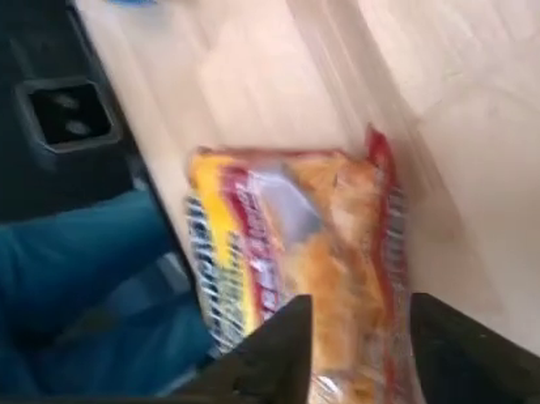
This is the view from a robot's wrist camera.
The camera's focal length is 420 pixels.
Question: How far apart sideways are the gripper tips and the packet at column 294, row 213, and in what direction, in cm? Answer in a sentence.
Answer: Laterally, the packet at column 294, row 213 lies away from the gripper tips by 1.7 cm left.

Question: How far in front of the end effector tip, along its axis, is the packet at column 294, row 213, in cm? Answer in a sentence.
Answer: To be level with the packet at column 294, row 213, the gripper must still advance 2.1 cm.

